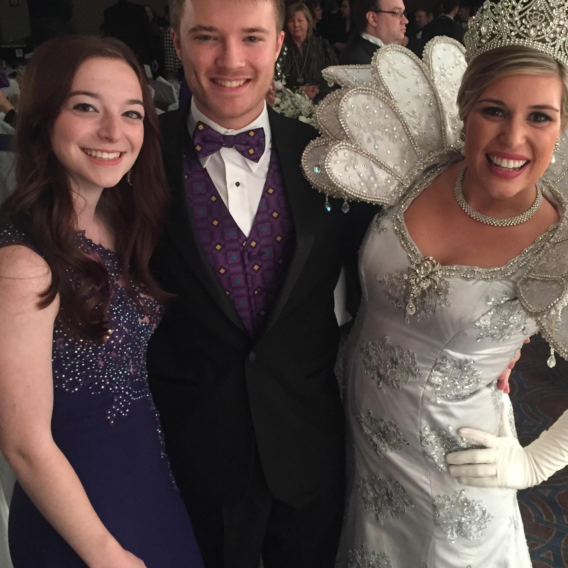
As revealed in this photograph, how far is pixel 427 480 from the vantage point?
115 cm

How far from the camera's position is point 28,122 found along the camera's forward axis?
915 mm

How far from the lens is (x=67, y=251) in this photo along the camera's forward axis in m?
0.94

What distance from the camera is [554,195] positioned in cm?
105

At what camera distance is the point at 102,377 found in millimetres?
1028

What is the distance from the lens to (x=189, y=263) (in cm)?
108

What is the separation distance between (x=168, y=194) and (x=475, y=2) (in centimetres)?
130

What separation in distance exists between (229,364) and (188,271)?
16 cm

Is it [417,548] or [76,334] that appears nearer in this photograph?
[76,334]

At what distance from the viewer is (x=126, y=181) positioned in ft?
3.44

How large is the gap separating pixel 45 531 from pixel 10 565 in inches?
36.1

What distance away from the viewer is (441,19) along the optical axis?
2.02m

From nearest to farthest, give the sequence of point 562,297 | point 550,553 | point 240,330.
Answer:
point 562,297
point 240,330
point 550,553

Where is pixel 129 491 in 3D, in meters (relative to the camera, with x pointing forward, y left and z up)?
(1.06, 0.22, -0.30)

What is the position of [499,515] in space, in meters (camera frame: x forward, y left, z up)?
(1.17, -0.36, -0.38)

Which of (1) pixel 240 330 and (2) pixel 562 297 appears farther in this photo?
(1) pixel 240 330

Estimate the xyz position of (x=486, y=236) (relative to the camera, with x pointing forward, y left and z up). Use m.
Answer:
(1.04, -0.30, 0.07)

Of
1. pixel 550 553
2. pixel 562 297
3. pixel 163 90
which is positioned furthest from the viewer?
pixel 550 553

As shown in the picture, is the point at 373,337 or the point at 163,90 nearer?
the point at 373,337

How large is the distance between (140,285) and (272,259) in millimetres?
202

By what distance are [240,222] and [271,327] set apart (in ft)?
0.55

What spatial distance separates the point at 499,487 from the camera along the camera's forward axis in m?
1.15

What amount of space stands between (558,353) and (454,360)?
6.5 inches
